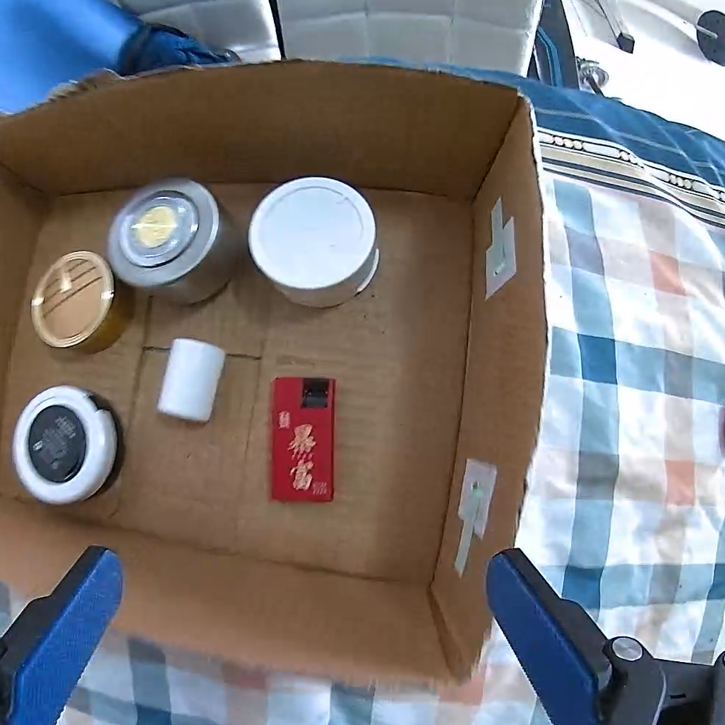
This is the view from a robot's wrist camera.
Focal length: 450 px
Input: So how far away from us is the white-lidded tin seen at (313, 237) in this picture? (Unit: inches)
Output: ~8.3in.
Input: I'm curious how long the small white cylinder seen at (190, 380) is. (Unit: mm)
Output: ~44mm.
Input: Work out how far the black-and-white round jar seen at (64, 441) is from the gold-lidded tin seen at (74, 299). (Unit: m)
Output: ~0.088m.
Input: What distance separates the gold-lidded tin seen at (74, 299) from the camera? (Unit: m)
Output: ~0.244m.
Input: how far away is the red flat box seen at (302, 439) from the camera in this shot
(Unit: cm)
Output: ~24.2cm.
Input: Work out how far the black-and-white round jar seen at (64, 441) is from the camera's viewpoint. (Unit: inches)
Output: ~9.6in.
